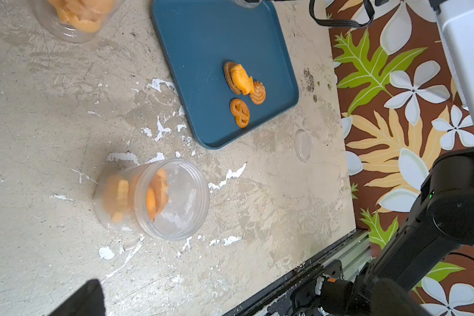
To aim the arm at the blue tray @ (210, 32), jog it 0.047 m to the left and 0.037 m up.
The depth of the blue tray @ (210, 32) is 0.443 m.
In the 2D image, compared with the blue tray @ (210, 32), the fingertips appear lower.
